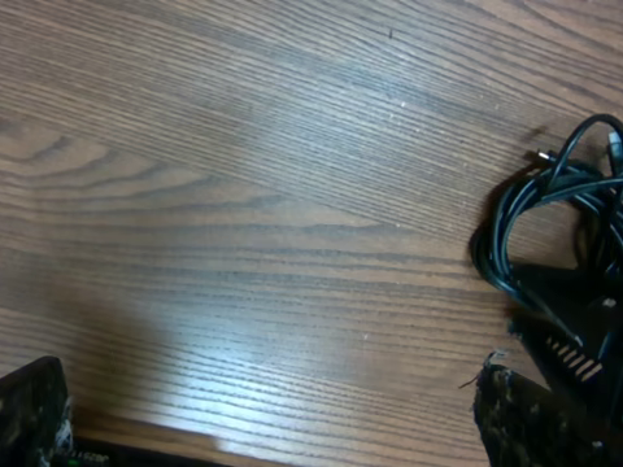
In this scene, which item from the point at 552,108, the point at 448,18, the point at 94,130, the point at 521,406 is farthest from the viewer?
the point at 552,108

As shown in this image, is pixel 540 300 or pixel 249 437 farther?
pixel 249 437

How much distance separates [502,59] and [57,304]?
338 mm

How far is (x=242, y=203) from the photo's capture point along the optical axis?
0.909 ft

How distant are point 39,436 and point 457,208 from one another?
0.905 ft

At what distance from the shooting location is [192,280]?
281mm

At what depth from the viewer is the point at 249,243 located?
28.3cm

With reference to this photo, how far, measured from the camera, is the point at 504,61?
28.8 cm

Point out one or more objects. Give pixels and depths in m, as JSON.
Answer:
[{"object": "tabletop", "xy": [184, 195], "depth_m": 0.270}]

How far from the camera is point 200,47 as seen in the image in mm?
256

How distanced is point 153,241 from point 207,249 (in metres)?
0.035

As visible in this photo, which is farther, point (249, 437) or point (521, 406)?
point (249, 437)

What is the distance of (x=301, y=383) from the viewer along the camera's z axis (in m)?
0.307

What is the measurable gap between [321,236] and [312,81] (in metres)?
0.102

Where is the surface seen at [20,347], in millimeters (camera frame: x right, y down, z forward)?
(-199, 78, 271)

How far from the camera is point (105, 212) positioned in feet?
0.867

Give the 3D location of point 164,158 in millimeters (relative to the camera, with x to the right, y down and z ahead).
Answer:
(-95, -48, 264)

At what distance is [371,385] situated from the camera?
31.6 centimetres
